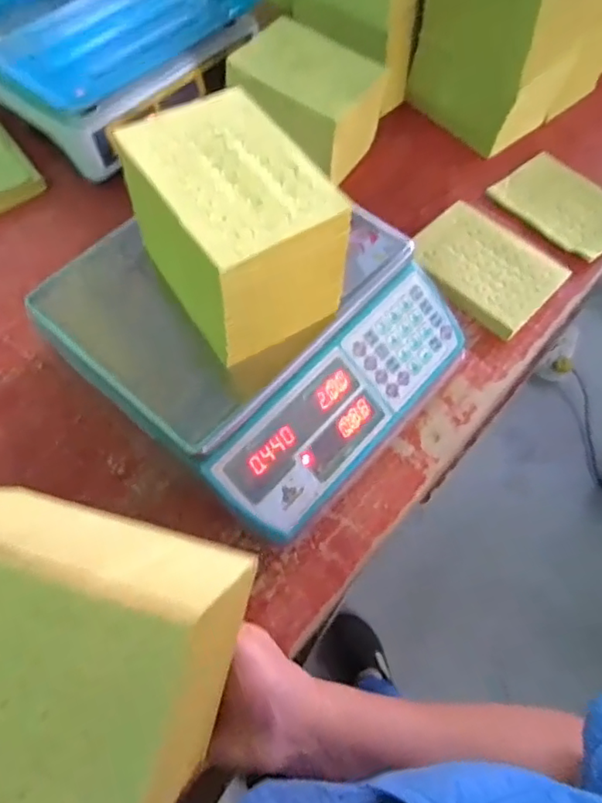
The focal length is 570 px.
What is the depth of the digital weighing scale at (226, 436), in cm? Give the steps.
Edges: (123, 223), (376, 450)
True size ≈ 33.3 cm
Size in pixels = sqrt((376 - 123)^2 + (450 - 223)^2) = 340 px
Depth = focal length * true size / size in pixels = 570 * 33.3 / 340 = 55.8 cm
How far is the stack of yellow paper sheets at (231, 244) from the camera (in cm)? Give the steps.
Edges: (181, 105), (299, 334)
True size ≈ 21.3 cm
Size in pixels = sqrt((299 - 181)^2 + (334 - 105)^2) = 258 px
Depth = focal length * true size / size in pixels = 570 * 21.3 / 258 = 47.1 cm
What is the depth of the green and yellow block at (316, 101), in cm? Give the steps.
Edges: (244, 44), (366, 154)
True size ≈ 20.1 cm
Size in pixels = sqrt((366 - 244)^2 + (154 - 44)^2) = 164 px
Depth = focal length * true size / size in pixels = 570 * 20.1 / 164 = 69.9 cm
